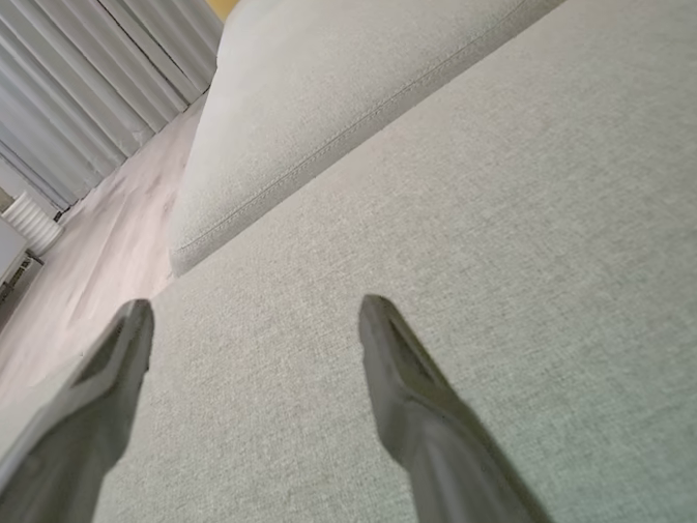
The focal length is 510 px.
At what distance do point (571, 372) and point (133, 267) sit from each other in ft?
5.963

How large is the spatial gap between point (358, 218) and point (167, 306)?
0.636 ft

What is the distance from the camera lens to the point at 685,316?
0.179m

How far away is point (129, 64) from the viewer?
332.5cm

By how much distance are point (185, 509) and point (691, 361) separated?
0.666ft

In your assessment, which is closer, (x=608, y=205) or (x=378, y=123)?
(x=608, y=205)

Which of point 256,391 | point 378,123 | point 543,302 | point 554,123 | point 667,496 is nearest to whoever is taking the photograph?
point 667,496

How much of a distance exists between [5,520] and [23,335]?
8.084ft

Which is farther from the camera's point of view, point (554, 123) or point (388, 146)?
point (388, 146)

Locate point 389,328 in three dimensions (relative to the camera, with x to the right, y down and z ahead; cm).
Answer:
(0.7, 1.3, 9.8)

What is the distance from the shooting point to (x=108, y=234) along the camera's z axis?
92.17 inches

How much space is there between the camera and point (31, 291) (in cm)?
253.4

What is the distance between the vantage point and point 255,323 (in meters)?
0.298

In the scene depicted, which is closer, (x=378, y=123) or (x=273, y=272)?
(x=273, y=272)

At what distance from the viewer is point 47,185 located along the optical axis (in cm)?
362.0

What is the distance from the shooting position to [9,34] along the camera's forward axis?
3.084 m

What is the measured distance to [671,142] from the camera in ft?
0.761

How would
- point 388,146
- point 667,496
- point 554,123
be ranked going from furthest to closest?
point 388,146 → point 554,123 → point 667,496

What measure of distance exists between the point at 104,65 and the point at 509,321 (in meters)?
3.801

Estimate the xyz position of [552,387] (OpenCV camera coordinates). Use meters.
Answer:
(0.066, 0.042, 0.183)

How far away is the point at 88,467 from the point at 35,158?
166.37 inches

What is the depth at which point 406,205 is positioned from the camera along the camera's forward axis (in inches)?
11.89

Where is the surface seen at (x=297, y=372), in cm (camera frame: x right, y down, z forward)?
(-2.5, 5.4, 24.8)
